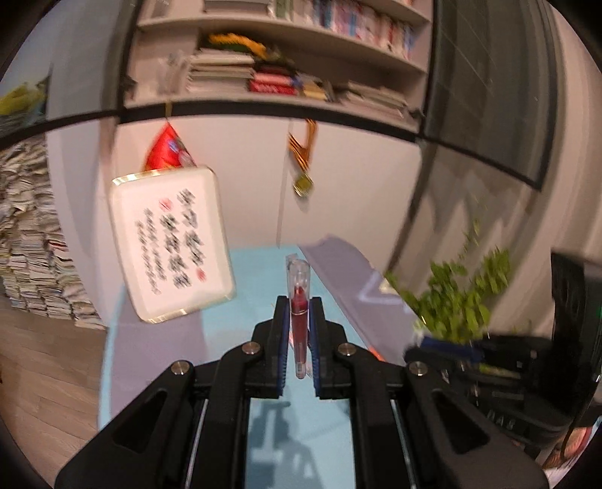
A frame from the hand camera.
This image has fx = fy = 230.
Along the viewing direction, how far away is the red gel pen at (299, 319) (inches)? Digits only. 4.7
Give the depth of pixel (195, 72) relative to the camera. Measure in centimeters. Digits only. 47.5
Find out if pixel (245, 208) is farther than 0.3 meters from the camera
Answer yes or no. yes
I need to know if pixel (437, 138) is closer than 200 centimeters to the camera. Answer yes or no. yes
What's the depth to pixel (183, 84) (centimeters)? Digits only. 49.3
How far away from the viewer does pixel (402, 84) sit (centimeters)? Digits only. 74.3
